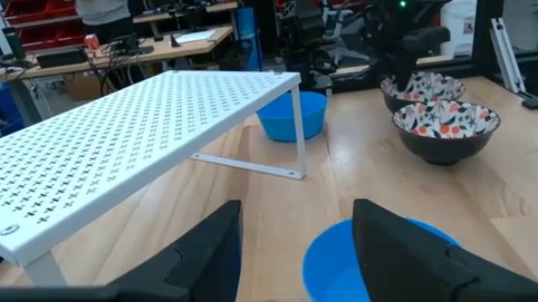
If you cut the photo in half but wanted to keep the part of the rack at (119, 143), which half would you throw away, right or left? right
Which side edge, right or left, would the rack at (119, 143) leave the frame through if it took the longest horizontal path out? right
